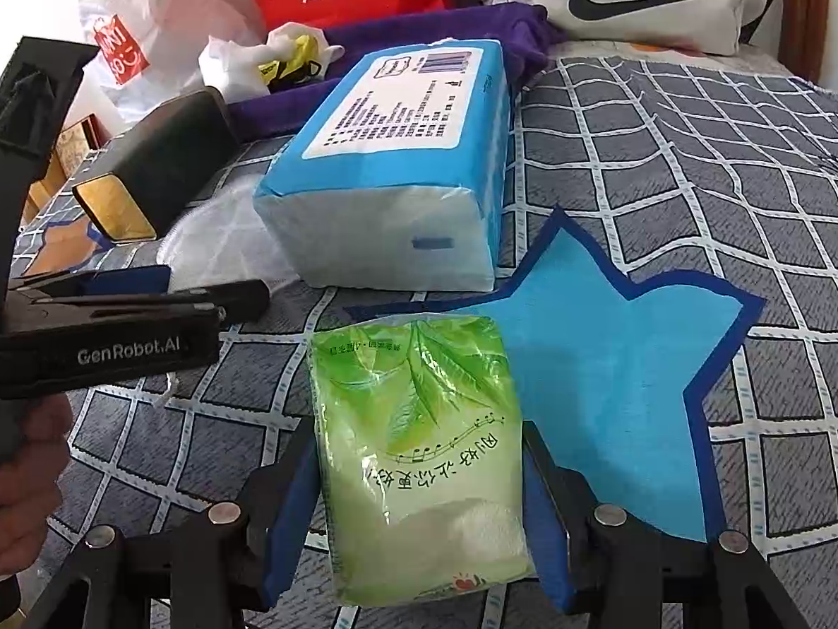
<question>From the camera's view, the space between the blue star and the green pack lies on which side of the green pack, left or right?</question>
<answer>right</answer>
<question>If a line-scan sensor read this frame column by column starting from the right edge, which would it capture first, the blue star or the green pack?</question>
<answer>the blue star</answer>
